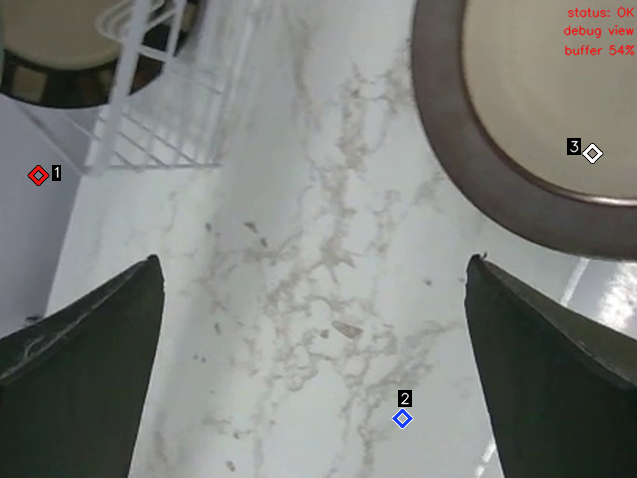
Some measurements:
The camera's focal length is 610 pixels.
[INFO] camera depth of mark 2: 14.1in
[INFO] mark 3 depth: 10.9in
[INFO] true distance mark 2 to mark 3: 7.1in
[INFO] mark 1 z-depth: 30.1in
